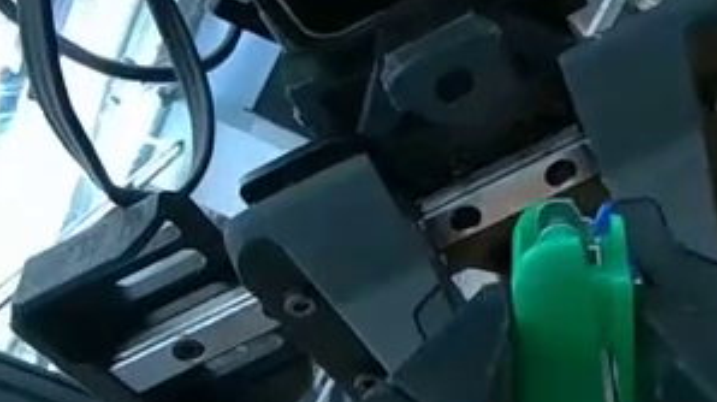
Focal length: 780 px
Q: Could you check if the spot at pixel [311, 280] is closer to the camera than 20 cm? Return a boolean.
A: True
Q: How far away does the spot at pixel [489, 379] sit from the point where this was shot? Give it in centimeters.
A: 7.5 cm
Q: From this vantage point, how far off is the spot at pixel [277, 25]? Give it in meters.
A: 0.144 m
